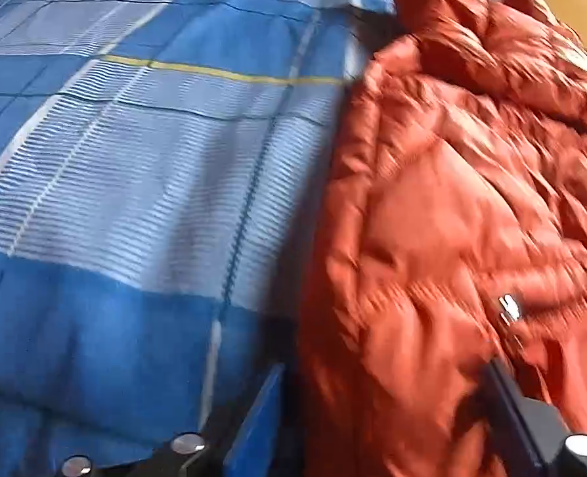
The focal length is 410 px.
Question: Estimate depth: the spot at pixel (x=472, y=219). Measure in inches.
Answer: Roughly 5.9 in from the viewpoint.

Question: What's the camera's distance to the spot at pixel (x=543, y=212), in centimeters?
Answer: Its depth is about 17.2 cm.

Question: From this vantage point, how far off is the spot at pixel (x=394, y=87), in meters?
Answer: Maybe 0.225 m.

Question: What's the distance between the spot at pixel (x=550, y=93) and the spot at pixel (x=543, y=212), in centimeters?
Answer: About 14.3 cm, straight-line.

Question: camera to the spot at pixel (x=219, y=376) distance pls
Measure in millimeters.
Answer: 128 mm or so.

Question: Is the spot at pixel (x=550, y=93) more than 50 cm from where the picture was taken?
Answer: no

